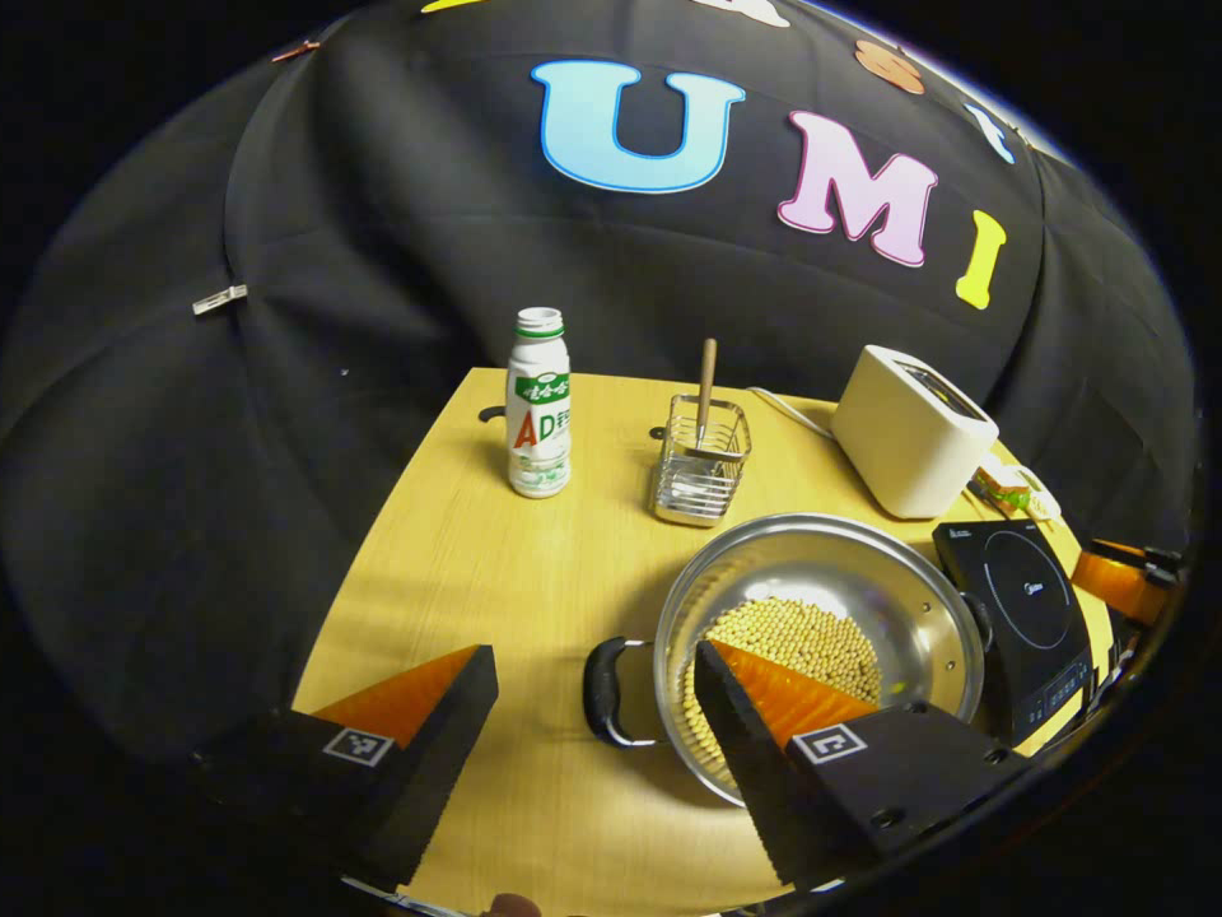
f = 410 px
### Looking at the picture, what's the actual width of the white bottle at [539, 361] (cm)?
around 5.3 cm

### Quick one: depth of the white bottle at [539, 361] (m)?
around 0.313 m

